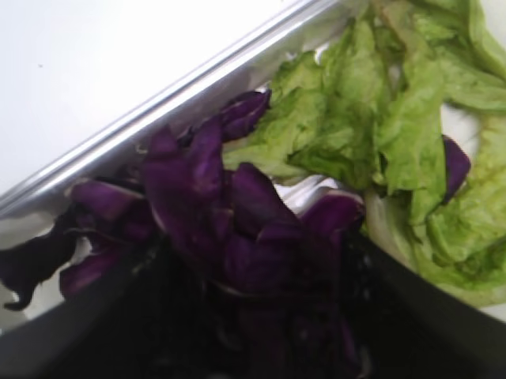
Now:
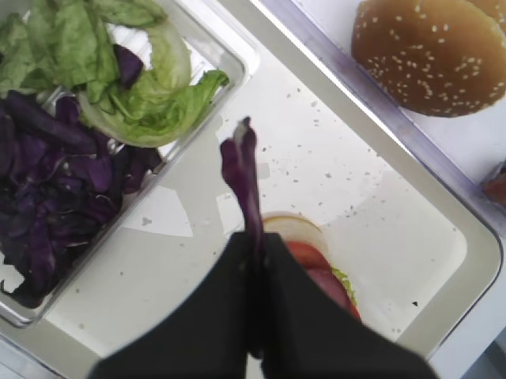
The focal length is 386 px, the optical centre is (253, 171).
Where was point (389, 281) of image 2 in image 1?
out of view
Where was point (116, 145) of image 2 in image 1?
hidden
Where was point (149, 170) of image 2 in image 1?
hidden
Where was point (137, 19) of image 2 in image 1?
[482, 100]
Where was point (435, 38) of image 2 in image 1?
out of view
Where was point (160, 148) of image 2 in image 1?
hidden
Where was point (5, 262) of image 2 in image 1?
out of view
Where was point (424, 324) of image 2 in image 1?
out of view
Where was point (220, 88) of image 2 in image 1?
out of view
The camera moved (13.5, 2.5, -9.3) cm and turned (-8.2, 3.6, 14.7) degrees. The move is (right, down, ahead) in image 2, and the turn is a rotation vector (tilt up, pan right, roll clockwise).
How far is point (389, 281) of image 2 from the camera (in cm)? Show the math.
Match in image 1: out of view, so can't triangulate
Depth by eye ≈ 29.2 cm
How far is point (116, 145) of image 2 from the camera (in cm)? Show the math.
Match in image 1: hidden, so can't triangulate
Depth by eye ≈ 24.6 cm
